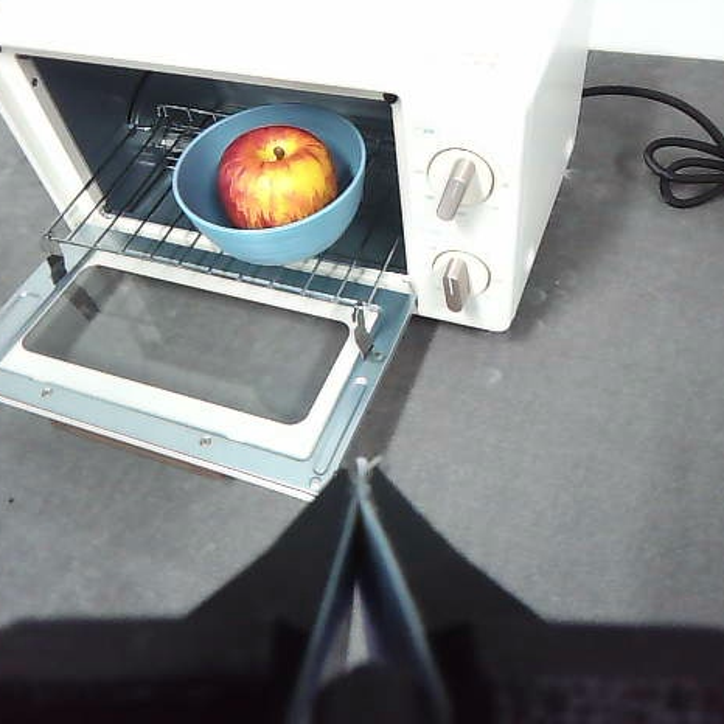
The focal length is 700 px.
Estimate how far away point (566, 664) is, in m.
0.054
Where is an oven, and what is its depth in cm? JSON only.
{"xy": [154, 342], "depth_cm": 54.2}
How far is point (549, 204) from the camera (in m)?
0.511
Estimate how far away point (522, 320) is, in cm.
51.3
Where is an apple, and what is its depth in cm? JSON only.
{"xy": [275, 171], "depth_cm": 41.6}
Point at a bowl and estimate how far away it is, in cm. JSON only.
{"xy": [289, 243], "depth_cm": 41.1}
